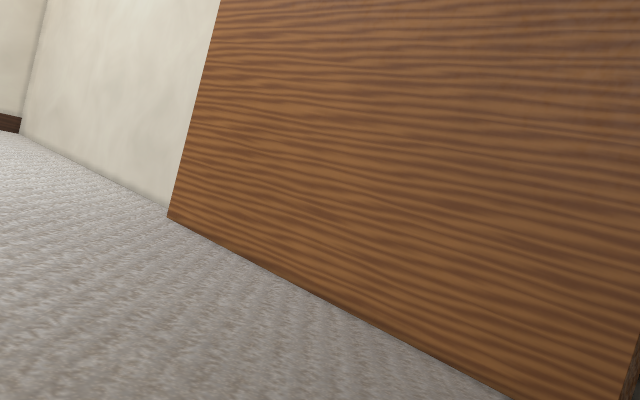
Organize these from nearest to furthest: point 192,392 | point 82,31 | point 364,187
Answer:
1. point 192,392
2. point 364,187
3. point 82,31

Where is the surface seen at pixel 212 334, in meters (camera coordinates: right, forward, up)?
(-0.225, 1.202, -0.282)

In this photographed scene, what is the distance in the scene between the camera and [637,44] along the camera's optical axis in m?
1.220

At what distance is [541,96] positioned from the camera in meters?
1.351

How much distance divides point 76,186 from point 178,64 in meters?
0.738

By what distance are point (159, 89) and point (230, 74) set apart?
75.3 cm

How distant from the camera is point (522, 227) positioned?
4.400 ft

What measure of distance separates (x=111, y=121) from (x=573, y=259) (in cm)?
260.6

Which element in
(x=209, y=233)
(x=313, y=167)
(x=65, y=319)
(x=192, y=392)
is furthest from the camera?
(x=209, y=233)

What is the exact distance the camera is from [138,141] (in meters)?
2.910

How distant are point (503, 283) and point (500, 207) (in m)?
0.182

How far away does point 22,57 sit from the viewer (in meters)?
4.069

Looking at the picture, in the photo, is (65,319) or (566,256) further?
(566,256)

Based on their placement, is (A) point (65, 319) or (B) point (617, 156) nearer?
(A) point (65, 319)

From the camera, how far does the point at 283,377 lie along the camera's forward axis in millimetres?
1079

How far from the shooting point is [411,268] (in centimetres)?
153.8

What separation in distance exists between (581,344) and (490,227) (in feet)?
1.083

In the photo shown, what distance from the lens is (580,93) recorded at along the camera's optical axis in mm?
1289

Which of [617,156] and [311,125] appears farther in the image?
[311,125]

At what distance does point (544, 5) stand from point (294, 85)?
86.0 cm

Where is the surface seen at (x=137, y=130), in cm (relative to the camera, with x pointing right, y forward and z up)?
(-93.3, 293.2, 35.5)

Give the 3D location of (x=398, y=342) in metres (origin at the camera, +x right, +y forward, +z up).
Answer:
(0.206, 1.509, -0.375)

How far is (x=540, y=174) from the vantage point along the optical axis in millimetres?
1328
